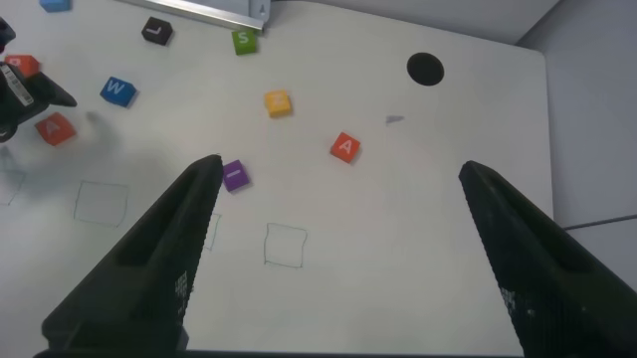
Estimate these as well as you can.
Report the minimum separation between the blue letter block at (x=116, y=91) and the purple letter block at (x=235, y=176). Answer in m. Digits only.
0.16
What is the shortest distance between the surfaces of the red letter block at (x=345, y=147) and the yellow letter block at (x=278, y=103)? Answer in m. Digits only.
0.07
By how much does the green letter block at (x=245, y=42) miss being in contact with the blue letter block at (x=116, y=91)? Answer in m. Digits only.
0.14
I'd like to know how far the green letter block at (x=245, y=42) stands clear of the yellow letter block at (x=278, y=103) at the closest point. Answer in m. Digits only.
0.07
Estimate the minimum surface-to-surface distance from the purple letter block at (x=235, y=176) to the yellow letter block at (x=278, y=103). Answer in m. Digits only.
0.08
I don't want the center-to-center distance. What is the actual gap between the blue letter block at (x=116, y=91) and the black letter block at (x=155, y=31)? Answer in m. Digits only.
0.07
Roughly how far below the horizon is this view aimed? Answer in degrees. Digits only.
72
